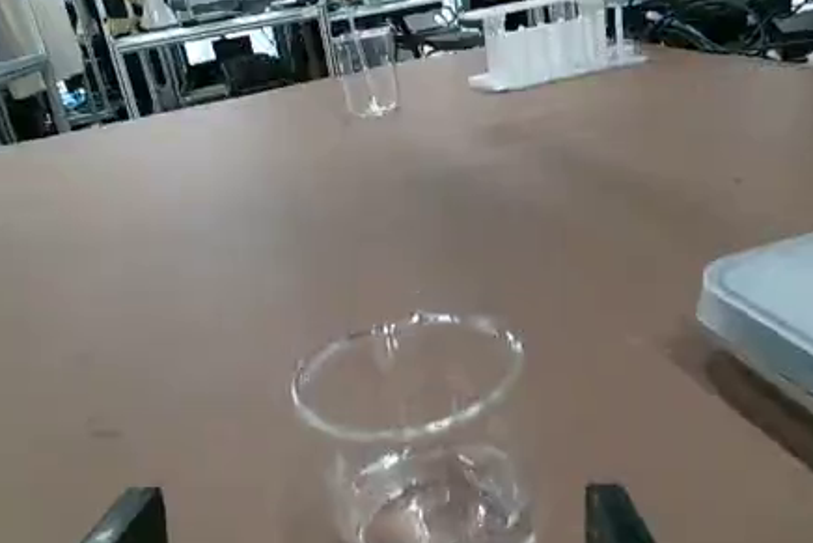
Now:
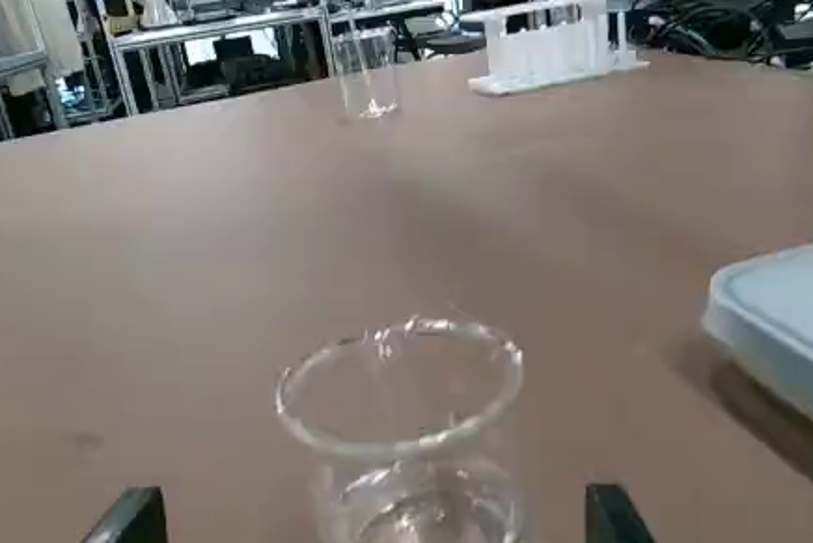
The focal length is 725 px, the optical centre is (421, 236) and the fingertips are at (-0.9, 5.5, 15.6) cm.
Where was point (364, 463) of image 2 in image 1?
[375, 449]
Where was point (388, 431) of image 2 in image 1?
[397, 419]
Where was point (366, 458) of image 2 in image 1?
[376, 444]
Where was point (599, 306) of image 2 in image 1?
[596, 299]
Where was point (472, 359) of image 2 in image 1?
[474, 349]
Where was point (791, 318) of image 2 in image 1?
[785, 311]
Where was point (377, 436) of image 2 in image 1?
[386, 423]
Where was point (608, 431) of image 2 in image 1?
[606, 420]
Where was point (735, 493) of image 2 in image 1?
[731, 480]
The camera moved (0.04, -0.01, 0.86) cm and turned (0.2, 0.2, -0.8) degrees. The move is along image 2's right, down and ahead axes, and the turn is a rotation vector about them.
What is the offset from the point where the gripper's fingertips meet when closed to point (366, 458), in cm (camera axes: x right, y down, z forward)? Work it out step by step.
Match in image 1: (376, 444)
Lens distortion: small, but there's too little parallax to triangulate reliably
Depth ~ 17.7 cm
Right of the camera = (x - centre x) * depth / focal length = (366 - 421) * 17.7 / 725 = -1.3 cm
Down from the camera = (y - centre y) * depth / focal length = (458 - 236) * 17.7 / 725 = 5.4 cm
From the fingertips = (right, down, depth) - fingertips = (-1.3, 5.4, 17.7) - (-0.9, 5.5, 15.6) = (-0.4, -0.1, 2.1) cm
Between the fingers? no
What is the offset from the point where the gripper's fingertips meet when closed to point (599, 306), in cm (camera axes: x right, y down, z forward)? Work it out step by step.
Match in image 1: (596, 299)
Lens distortion: small
With the camera's turn undone = (596, 299) rotated by (-0.2, -0.2, 0.8) degrees = (592, 304)
Disparity in x = 592 - 599 = -7 px, too small to triangulate
Depth ~ 34.0 cm
Right of the camera = (x - centre x) * depth / focal length = (599 - 421) * 34.0 / 725 = 8.3 cm
Down from the camera = (y - centre y) * depth / focal length = (306 - 236) * 34.0 / 725 = 3.3 cm
From the fingertips = (right, down, depth) - fingertips = (8.3, 3.3, 34.0) - (-0.9, 5.5, 15.6) = (9.2, -2.2, 18.4) cm
Between the fingers? no
